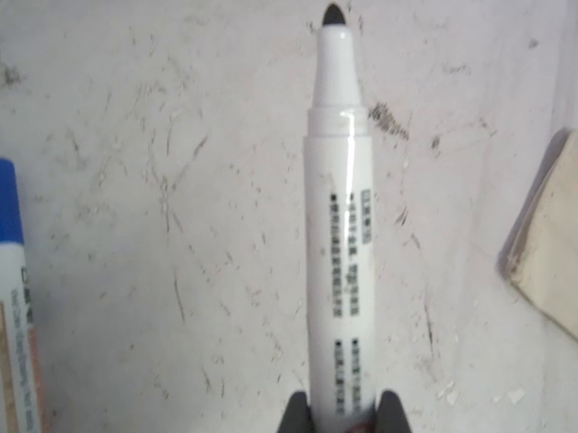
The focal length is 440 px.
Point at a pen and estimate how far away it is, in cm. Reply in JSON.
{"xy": [338, 137], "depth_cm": 7.8}
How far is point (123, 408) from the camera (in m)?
0.163
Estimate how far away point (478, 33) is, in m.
0.317
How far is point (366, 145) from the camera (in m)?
0.080
